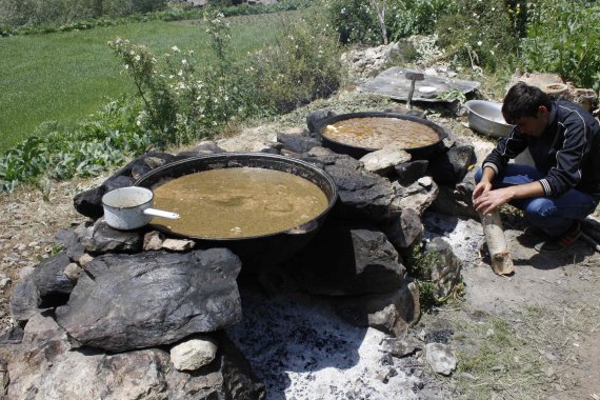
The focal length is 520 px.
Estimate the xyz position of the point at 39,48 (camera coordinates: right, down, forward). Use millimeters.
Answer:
(-9555, -5541, 19225)

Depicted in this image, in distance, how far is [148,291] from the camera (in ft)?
8.79

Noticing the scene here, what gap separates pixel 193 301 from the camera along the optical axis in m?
2.66

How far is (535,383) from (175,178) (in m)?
2.71

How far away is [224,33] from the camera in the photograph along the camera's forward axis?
812cm

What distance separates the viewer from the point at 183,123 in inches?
280

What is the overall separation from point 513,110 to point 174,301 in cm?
274

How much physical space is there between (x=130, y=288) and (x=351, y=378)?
146cm

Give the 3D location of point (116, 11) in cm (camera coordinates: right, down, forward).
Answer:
(-981, -1009, 2796)

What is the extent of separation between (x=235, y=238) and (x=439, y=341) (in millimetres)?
1690

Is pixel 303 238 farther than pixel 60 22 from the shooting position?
No

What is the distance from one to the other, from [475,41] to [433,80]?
238cm

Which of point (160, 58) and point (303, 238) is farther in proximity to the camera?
point (160, 58)

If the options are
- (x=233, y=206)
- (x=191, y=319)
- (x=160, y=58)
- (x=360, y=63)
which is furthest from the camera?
(x=360, y=63)

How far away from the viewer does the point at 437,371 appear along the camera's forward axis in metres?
3.30

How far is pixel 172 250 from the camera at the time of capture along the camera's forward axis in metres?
2.91

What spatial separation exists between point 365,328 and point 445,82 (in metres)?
5.14

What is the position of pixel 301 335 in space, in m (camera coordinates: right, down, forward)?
(0.01, 0.90, 3.50)

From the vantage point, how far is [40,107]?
11.7 m

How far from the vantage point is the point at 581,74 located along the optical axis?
24.7 ft

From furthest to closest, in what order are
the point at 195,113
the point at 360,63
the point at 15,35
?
the point at 15,35, the point at 360,63, the point at 195,113

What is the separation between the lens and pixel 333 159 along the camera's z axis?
422 cm

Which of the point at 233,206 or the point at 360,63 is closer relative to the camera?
the point at 233,206
